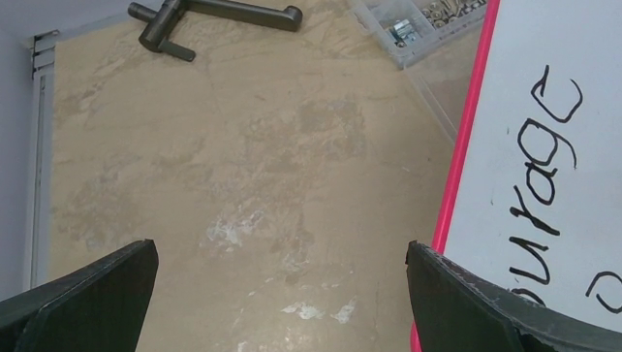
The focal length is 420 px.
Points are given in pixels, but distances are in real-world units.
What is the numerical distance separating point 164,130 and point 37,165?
7.32 inches

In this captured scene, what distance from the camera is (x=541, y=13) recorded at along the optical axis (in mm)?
303

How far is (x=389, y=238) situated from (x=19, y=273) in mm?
442

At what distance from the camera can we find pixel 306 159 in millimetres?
465

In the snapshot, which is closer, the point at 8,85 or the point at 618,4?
the point at 618,4

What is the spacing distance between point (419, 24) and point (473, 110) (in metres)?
0.250

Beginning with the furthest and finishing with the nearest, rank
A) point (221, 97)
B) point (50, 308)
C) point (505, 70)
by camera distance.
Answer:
point (221, 97) > point (505, 70) > point (50, 308)

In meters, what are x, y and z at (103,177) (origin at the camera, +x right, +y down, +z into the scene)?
(-0.253, 0.003, 0.499)

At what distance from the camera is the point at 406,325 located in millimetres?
388

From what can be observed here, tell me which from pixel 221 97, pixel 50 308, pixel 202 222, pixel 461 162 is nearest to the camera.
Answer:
pixel 50 308

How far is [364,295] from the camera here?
403mm

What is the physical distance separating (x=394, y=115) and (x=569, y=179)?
0.210 m

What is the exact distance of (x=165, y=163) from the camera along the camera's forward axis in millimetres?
492

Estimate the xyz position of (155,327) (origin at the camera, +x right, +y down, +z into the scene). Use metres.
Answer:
(-0.161, 0.157, 0.423)

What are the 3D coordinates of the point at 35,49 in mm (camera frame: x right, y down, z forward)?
(-419, -191, 619)

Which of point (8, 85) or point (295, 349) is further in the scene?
point (8, 85)

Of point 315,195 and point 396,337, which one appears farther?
point 315,195

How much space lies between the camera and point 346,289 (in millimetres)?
408

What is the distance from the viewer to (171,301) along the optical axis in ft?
1.411

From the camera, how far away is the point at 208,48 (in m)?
0.545

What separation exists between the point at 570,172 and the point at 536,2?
12.4 centimetres

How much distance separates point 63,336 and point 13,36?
69.6cm

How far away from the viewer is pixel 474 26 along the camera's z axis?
48.9cm
